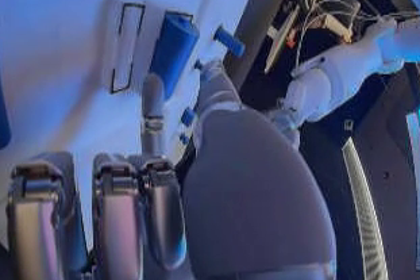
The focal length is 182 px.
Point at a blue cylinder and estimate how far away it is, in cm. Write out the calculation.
Location: (173, 49)
Edge pixels: (153, 49), (187, 59)
Apparent span = √((187 − 153)² + (59 − 49)²) = 35 px
Actual span ≈ 2.8 cm
Depth = focal length × actual span ÷ apparent span = 182 × 2.8 ÷ 35 = 14.6 cm
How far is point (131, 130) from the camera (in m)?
0.21
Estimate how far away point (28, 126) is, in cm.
9.2
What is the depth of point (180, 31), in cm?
12.9
